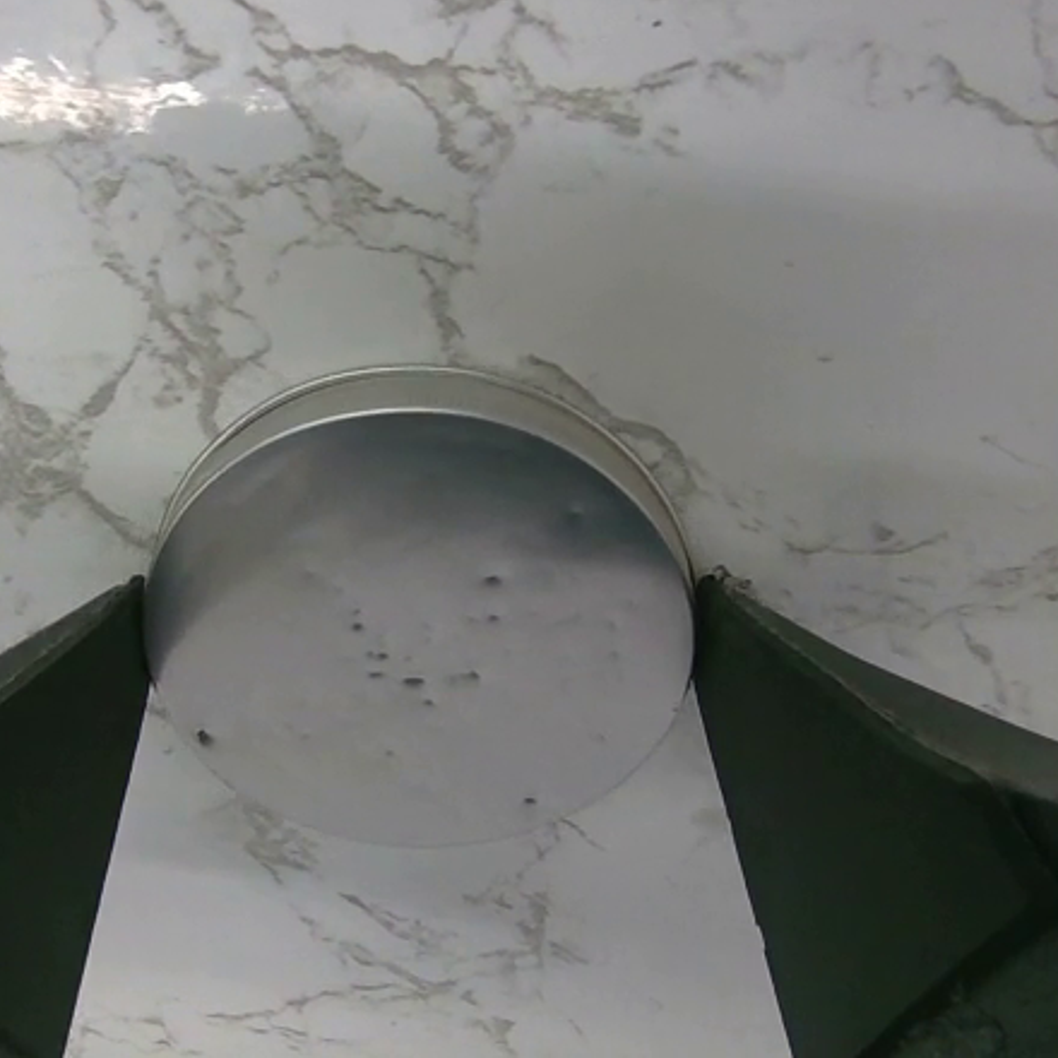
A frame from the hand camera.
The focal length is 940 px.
measured depth of the lid (cm) = 13.9
required jaw opening for the lid (cm) = 8.1
